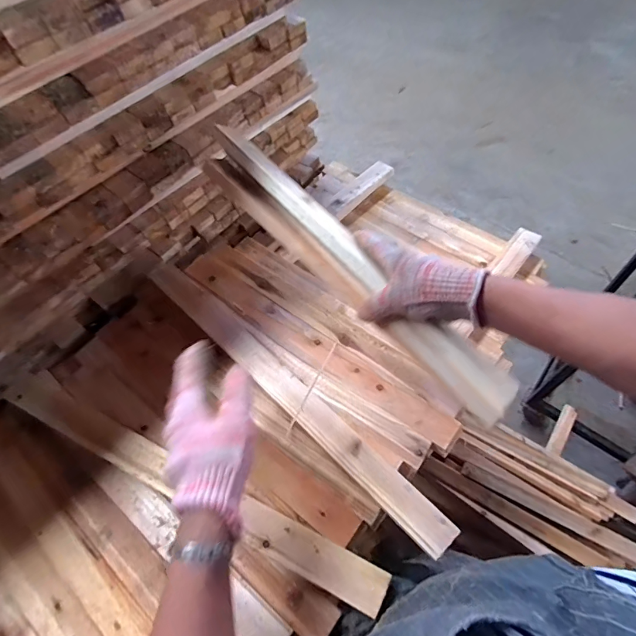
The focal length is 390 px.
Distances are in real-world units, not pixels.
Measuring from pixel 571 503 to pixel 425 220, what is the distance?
941mm

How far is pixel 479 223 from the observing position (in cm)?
262.9

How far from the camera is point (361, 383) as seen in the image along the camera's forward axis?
1.803ft

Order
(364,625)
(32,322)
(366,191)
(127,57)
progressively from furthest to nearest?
(366,191)
(32,322)
(127,57)
(364,625)

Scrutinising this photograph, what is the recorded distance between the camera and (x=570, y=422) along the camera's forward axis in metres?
1.348

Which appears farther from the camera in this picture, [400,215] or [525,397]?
[525,397]

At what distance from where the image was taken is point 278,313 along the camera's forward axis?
626 mm

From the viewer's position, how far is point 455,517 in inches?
45.78

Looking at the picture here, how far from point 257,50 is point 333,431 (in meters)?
0.607

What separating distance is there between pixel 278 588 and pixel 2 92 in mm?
640

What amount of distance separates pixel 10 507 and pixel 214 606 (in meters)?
0.375

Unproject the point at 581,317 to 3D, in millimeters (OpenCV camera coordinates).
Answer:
(239, -1, 340)

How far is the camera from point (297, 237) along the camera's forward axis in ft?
1.630

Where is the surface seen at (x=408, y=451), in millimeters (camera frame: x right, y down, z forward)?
(116, 169, 493)

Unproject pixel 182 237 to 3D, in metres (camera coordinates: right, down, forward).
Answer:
(-0.249, -0.151, 0.744)

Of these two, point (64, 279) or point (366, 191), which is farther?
point (366, 191)

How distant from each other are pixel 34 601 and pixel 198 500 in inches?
12.70

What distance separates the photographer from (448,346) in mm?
413

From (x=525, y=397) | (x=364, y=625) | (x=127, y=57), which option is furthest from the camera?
(x=525, y=397)

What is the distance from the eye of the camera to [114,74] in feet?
1.653

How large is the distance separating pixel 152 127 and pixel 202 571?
559 mm

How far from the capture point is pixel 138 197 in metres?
0.609
